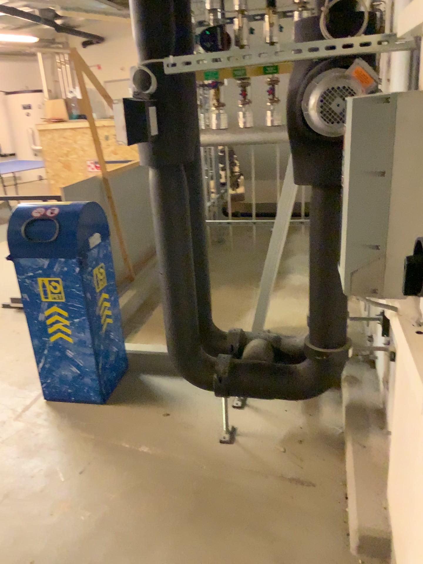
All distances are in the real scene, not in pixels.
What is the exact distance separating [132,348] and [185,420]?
0.70m

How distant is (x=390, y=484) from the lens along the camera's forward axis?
150 cm

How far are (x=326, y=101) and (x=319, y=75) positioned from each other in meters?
0.14

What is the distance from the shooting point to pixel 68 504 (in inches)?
75.8

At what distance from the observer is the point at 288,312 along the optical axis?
3.54 metres

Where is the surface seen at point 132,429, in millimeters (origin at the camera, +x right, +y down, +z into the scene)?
(-395, 775, 2357)

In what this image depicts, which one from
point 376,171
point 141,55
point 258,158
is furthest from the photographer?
point 258,158

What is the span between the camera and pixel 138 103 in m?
1.60

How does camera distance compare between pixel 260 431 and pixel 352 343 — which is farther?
pixel 352 343

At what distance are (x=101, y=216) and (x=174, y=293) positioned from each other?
2.40 feet

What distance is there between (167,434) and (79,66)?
2.91 metres

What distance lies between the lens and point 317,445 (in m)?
2.16

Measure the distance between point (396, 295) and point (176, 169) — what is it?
3.44 feet

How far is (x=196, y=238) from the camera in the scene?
2070 millimetres

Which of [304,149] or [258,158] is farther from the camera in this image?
[258,158]

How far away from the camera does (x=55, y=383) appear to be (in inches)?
102

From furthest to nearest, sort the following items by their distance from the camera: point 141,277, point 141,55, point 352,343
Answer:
point 141,277
point 352,343
point 141,55

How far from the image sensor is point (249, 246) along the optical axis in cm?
480

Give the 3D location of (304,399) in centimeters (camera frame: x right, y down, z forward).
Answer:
(43, 56, 213)

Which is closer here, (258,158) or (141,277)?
(258,158)

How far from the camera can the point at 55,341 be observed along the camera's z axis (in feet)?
8.16

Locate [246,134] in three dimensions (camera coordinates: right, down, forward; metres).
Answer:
(0.27, -1.05, 3.48)

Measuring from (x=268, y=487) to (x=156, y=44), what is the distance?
1.77 m
